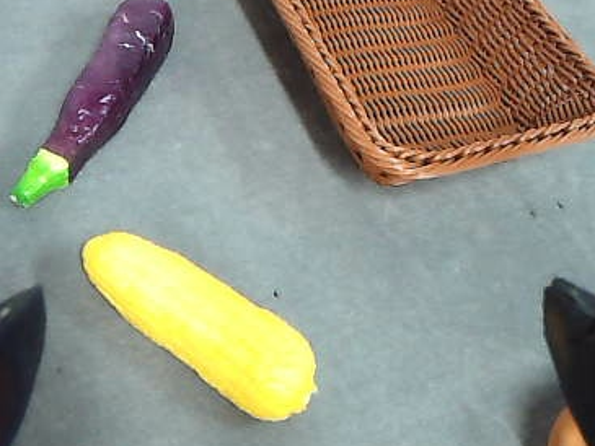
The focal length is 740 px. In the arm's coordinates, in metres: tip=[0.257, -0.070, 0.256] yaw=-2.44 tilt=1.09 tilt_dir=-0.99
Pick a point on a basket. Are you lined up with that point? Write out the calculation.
Basket: pixel (439, 62)
Spot straight below the gripper: below the picture
Error right in the picture ≈ 0.158 m
Error up in the picture ≈ 0.353 m
Picture right, in the arm's axes = (cos(yaw), sin(yaw)) = (cos(-2.44), sin(-2.44)) = (-0.764, -0.645)
Picture up, in the arm's axes = (-sin(yaw), cos(yaw)) = (0.645, -0.764)
Move = error right × picture right + error up × picture up = 0.158 × (-0.764, -0.645) + 0.353 × (0.645, -0.764) = (0.107, -0.372) m
Goal = tip + move = (0.257, -0.070) + (0.107, -0.372) = (0.364, -0.442) m
Distance to move = √(0.107² + (-0.372)²) = 0.387 m
Lined up (within 0.02 m)? 0.387 ≥ 0.02, so no
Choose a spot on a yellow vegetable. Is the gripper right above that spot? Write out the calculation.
Yellow vegetable: pixel (250, 355)
Spot straight below the gripper: below the picture
Error right in the picture ≈ 0.021 m
Error up in the picture ≈ 0.090 m
Picture right, in the arm's axes = (cos(yaw), sin(yaw)) = (cos(-2.44), sin(-2.44)) = (-0.764, -0.645)
Picture up, in the arm's axes = (-sin(yaw), cos(yaw)) = (0.645, -0.764)
Move = error right × picture right + error up × picture up = 0.021 × (-0.764, -0.645) + 0.090 × (0.645, -0.764) = (0.042, -0.082) m
Goal = tip + move = (0.257, -0.070) + (0.042, -0.082) = (0.299, -0.152) m
Distance to move = √(0.042² + (-0.082)²) = 0.092 m
Lined up (within 0.02 m)? 0.092 ≥ 0.02, so no
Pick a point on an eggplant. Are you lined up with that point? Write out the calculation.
Eggplant: pixel (131, 51)
Spot straight below the gripper: below the picture
Error right in the picture ≈ -0.060 m
Error up in the picture ≈ 0.280 m
Picture right, in the arm's axes = (cos(yaw), sin(yaw)) = (cos(-2.44), sin(-2.44)) = (-0.764, -0.645)
Picture up, in the arm's axes = (-sin(yaw), cos(yaw)) = (0.645, -0.764)
Move = error right × picture right + error up × picture up = -0.060 × (-0.764, -0.645) + 0.280 × (0.645, -0.764) = (0.226, -0.175) m
Goal = tip + move = (0.257, -0.070) + (0.226, -0.175) = (0.483, -0.245) m
Distance to move = √(0.226² + (-0.175)²) = 0.286 m
Lined up (within 0.02 m)? 0.286 ≥ 0.02, so no
